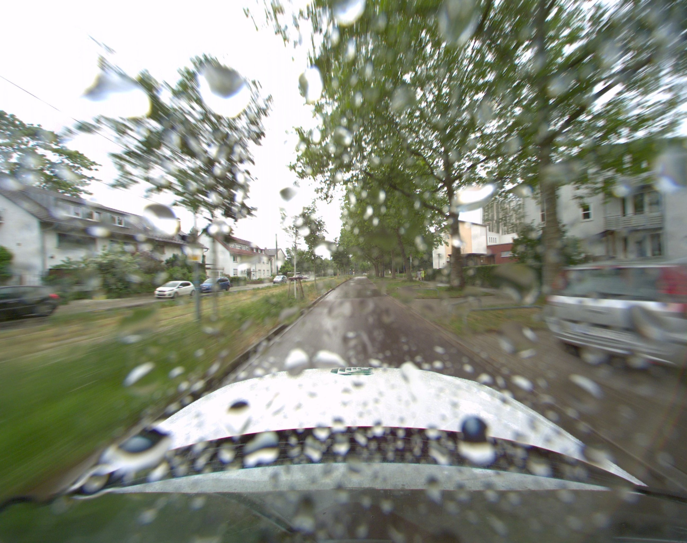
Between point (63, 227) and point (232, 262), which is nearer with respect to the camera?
point (63, 227)

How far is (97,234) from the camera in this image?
24.8 meters

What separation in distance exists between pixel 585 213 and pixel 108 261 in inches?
1558

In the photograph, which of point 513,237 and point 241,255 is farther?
point 241,255

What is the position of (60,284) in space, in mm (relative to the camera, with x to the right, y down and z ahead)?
(-22796, 1107, 20372)

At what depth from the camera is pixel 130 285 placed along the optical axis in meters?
22.0

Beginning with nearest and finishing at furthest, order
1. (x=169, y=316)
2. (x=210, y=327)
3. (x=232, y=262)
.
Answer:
(x=210, y=327) < (x=169, y=316) < (x=232, y=262)

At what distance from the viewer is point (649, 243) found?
17527 millimetres

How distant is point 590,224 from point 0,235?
46.3 m

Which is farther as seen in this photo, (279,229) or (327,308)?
(279,229)

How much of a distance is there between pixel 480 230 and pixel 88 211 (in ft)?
239

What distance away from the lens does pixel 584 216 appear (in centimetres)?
2022

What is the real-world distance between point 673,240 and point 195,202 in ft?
87.6

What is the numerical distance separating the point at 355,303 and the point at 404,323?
5.36 meters

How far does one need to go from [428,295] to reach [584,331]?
10326 mm

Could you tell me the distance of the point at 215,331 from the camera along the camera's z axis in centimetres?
566

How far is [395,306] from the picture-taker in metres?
11.3

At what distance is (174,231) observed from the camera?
39588mm

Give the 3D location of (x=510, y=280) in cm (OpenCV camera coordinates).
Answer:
(986, 65, 1566)

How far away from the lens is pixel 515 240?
67.0 ft

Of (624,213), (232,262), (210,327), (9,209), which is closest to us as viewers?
(210,327)

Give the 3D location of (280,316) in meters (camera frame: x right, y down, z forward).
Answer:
(-2.19, 1.48, 8.27)

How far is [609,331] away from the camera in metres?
3.28
